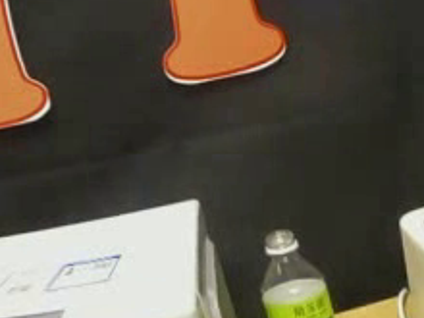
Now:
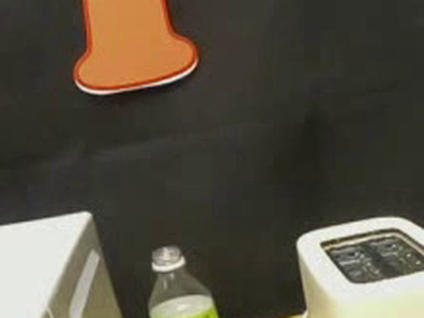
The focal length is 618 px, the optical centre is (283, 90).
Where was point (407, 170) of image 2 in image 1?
out of view
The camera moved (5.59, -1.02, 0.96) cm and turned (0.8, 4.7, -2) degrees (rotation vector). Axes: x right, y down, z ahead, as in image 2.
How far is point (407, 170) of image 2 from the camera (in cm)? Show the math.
Same point in image 1: out of view, so can't triangulate
Estimated depth: about 90.1 cm
